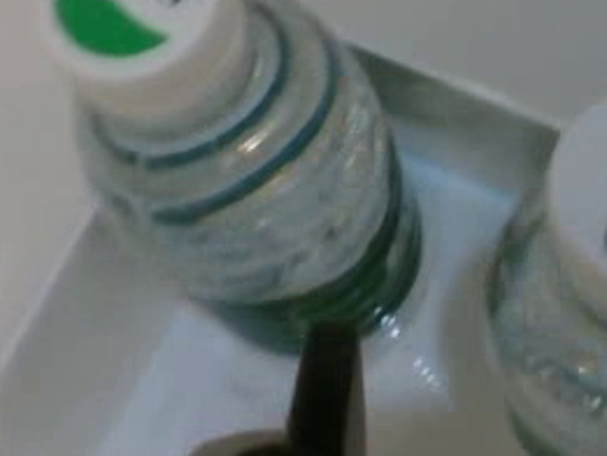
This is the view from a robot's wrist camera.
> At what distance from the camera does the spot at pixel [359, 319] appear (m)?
0.341m.
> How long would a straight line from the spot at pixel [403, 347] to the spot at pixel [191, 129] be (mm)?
164mm.
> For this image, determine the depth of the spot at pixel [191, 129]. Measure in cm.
23.9cm.
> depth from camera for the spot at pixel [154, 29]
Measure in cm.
21.8cm.
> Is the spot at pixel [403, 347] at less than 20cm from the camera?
Nope.
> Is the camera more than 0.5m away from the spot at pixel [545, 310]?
Nope.
